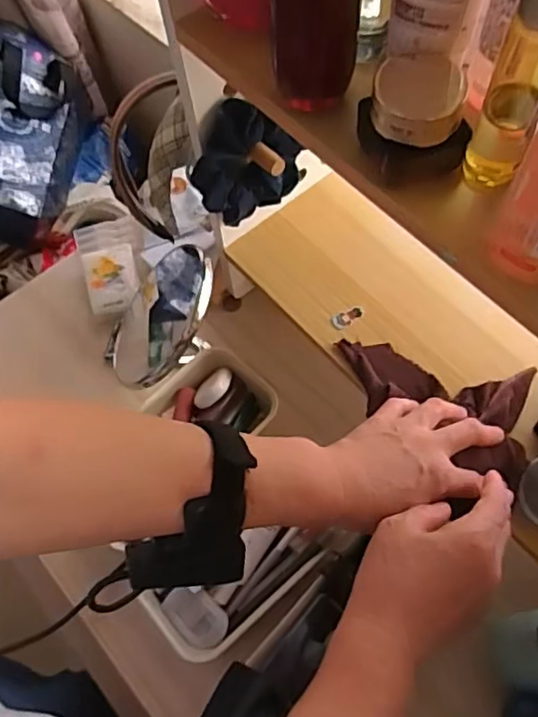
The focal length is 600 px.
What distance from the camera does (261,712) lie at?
0.294m

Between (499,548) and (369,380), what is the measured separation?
0.189 metres

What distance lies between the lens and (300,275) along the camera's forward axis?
561mm

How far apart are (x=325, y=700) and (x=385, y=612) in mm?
54

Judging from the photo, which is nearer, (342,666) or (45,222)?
(342,666)

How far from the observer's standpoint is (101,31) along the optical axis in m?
0.931

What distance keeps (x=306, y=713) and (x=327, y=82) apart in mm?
324

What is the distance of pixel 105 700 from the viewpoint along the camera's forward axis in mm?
598

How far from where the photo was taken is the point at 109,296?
643mm

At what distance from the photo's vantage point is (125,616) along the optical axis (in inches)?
20.63

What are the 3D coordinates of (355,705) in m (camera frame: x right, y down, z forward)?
(0.041, 0.164, 0.277)

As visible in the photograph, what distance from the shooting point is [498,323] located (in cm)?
53.0

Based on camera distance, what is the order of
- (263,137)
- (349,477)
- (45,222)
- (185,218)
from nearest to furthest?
1. (349,477)
2. (263,137)
3. (185,218)
4. (45,222)

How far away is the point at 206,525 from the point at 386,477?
0.119 m

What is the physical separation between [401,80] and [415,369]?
10.26 inches

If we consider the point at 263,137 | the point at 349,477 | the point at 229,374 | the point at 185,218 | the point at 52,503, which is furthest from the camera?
the point at 185,218

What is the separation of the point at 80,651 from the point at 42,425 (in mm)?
464

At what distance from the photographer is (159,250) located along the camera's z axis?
0.650m

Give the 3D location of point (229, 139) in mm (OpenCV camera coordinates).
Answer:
(-29, -165, 453)

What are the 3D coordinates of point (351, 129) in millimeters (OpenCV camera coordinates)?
(46, -128, 337)

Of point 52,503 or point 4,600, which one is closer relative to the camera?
point 52,503

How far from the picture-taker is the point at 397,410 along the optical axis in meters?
0.446

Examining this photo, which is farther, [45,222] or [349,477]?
[45,222]
